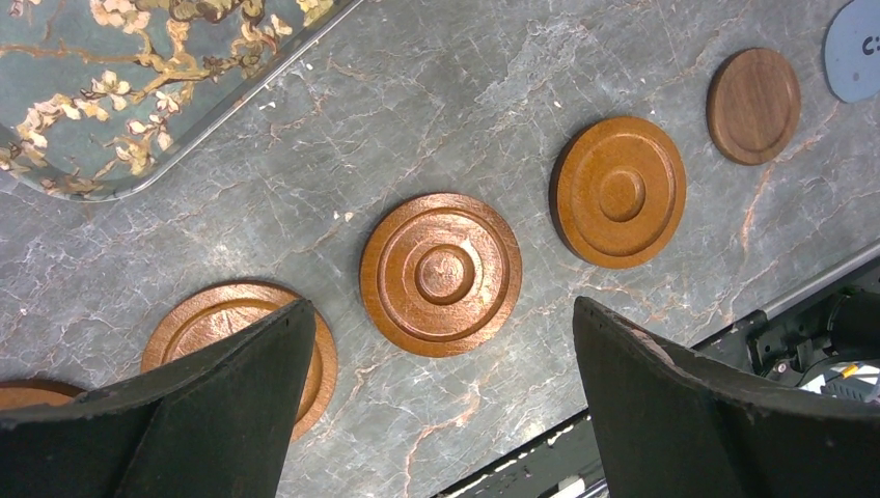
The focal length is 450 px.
<question>Moving the grey-blue coaster at (853,31) away from the photo's centre by pushing: which side is the pusher on, right or left?</question>
<answer>left</answer>
<question>Would the part of the tray at (130,73) be in the half of this photo touching the neighbouring image if the neighbour went on the left?</question>
<answer>yes</answer>
